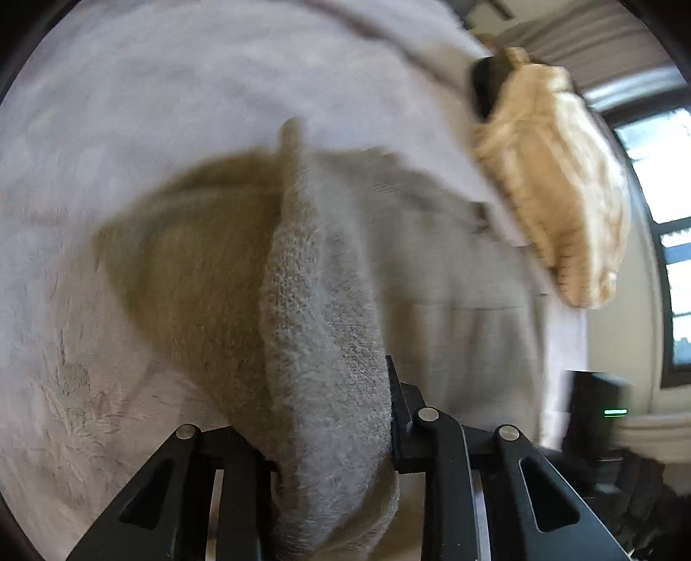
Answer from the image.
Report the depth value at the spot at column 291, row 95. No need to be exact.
0.16 m.

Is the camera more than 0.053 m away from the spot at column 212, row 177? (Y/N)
Y.

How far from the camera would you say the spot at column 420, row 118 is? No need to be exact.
0.23 m.

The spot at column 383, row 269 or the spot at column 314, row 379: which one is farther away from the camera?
The spot at column 383, row 269.

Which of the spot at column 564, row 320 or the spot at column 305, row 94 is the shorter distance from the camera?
The spot at column 305, row 94.

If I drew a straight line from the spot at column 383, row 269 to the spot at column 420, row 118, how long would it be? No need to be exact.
0.19 m.

